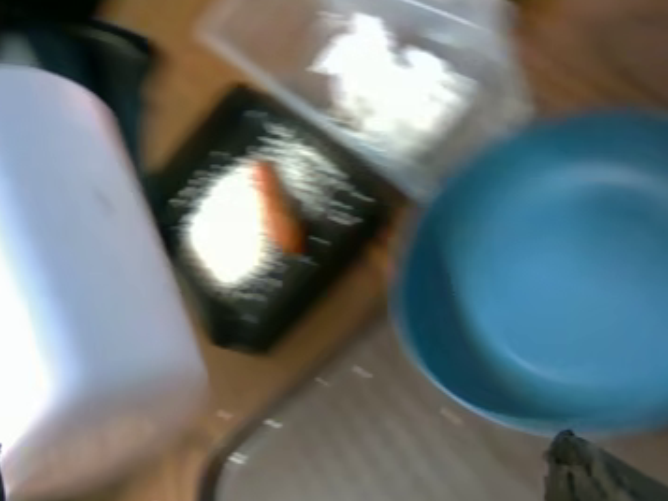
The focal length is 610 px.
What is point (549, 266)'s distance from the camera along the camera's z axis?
1.347 feet

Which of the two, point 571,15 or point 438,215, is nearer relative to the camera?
point 438,215

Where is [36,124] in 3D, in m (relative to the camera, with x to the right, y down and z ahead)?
(-0.068, -0.029, 0.133)

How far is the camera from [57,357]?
0.11 meters

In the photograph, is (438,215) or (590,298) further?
(438,215)

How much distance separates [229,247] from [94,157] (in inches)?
17.67

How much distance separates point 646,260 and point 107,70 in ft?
1.06

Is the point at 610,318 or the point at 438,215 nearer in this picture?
the point at 610,318

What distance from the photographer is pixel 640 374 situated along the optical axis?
13.84 inches

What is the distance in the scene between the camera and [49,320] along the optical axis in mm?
114

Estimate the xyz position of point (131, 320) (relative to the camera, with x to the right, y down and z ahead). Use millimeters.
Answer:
(-43, 15, 126)

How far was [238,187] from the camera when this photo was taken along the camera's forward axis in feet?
2.03

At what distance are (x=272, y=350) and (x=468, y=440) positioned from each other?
18.2 centimetres

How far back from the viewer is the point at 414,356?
1.258 ft

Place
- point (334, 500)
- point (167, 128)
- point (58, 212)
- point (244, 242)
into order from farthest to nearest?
point (167, 128) → point (244, 242) → point (334, 500) → point (58, 212)

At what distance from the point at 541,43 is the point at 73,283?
47.0 centimetres

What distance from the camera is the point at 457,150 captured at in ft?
1.49

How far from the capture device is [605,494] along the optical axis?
0.08 m

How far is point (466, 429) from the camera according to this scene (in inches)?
15.33

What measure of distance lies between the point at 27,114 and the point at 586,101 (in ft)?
1.36

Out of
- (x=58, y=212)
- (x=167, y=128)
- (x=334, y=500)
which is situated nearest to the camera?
(x=58, y=212)

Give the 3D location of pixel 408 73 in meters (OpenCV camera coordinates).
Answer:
(0.060, -0.147, 0.523)

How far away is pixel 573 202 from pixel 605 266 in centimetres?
5.0
